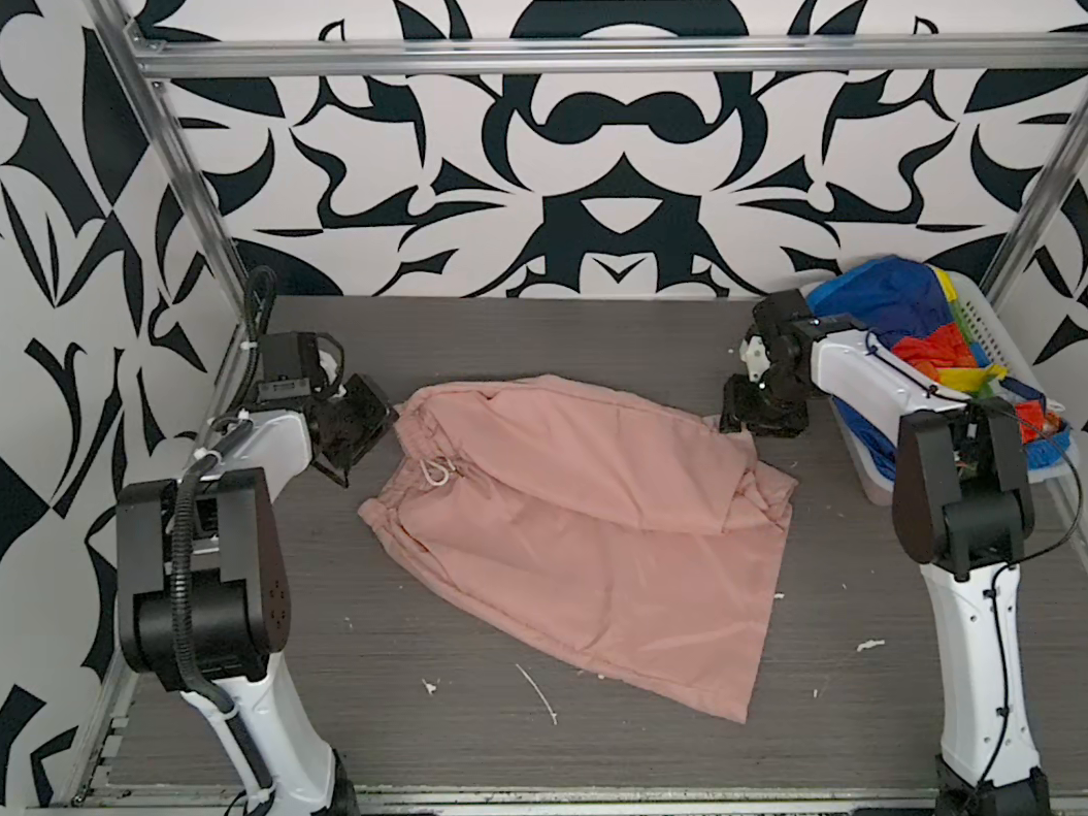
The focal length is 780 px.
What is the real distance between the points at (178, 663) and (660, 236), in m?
0.90
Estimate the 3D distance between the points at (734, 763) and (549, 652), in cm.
22.7
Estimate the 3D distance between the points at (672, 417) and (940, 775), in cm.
50.6
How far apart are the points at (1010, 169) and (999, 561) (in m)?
0.71
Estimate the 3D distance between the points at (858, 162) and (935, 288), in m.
0.21
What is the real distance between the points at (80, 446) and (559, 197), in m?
0.68
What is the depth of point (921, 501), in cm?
62.9
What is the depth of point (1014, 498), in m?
0.64
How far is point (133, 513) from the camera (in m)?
0.52
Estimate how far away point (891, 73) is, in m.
1.00
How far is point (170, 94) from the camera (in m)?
1.01
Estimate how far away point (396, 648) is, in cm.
89.4
